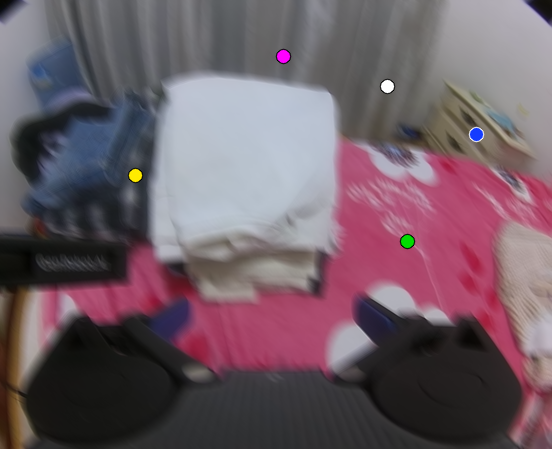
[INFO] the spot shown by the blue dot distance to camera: 37.9 inches
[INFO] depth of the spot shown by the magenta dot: 41.9 inches
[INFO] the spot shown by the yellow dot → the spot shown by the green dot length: 18.6 inches
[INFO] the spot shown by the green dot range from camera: 17.5 inches
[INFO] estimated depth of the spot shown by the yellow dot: 13.1 inches
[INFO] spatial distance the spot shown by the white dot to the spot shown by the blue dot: 22.0 inches
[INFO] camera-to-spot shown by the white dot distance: 45.9 inches
